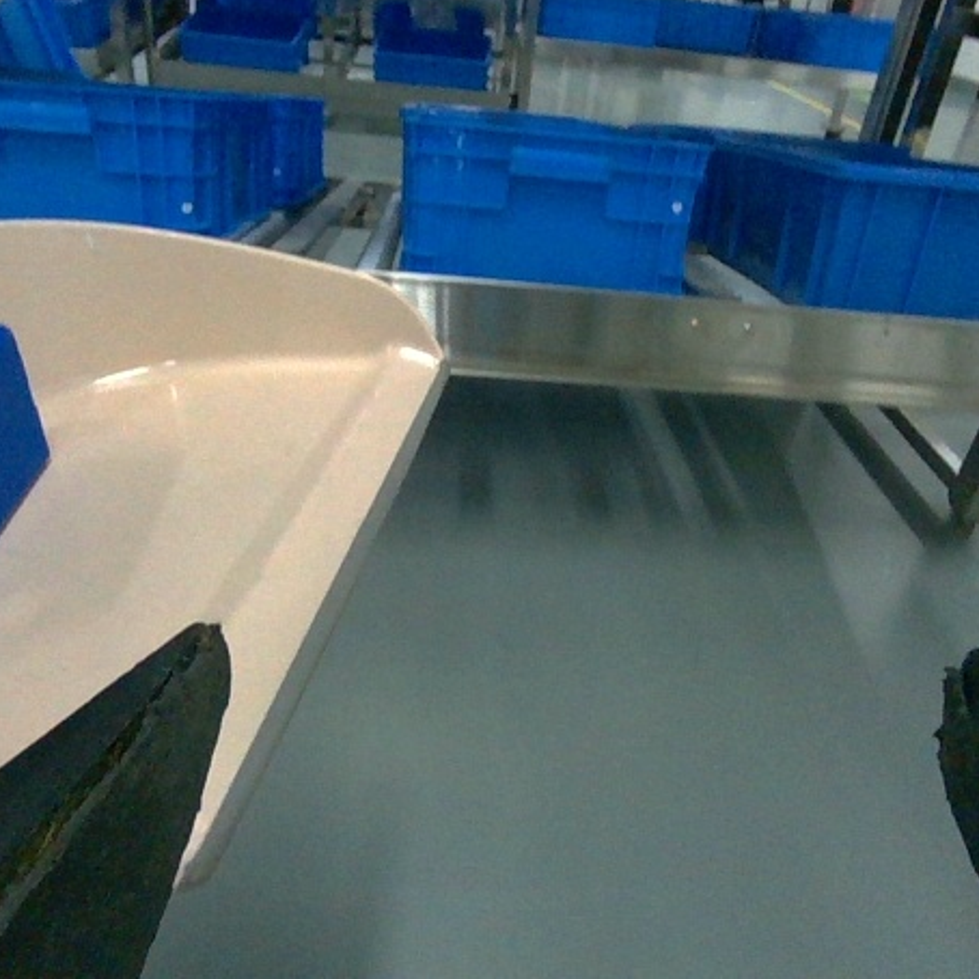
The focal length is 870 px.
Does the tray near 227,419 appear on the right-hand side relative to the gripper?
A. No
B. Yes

A.

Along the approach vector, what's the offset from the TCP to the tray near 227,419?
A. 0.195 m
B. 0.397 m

A.

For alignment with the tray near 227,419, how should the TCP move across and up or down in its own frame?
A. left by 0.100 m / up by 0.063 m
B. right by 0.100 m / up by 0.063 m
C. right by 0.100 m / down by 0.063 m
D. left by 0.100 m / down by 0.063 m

D.

